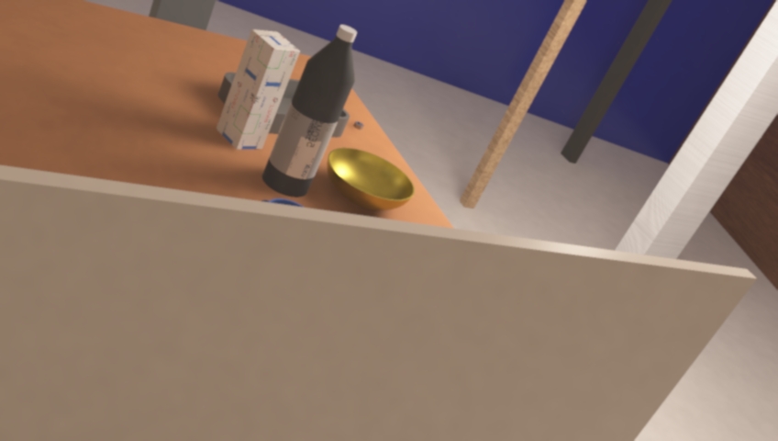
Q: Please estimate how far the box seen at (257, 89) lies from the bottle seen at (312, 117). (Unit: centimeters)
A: 15
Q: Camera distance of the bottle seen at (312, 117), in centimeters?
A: 144
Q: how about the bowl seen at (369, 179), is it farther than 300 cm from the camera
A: No.
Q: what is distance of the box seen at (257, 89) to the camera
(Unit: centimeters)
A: 153
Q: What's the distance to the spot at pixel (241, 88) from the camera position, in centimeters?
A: 156
